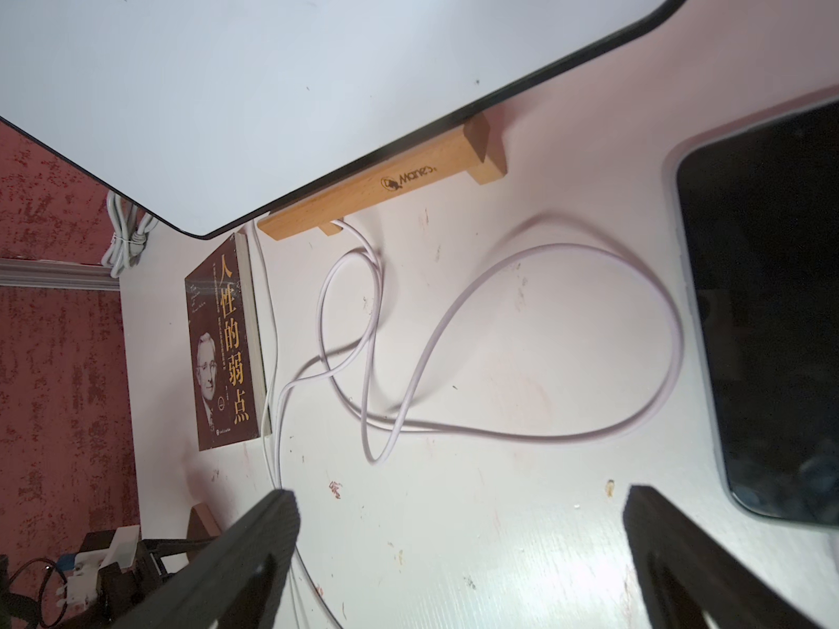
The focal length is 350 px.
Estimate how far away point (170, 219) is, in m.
0.322
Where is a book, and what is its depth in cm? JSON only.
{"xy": [226, 359], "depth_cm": 39.0}
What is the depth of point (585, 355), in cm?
19.0
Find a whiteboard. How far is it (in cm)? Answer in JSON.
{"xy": [215, 106], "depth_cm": 20.2}
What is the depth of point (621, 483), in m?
0.179
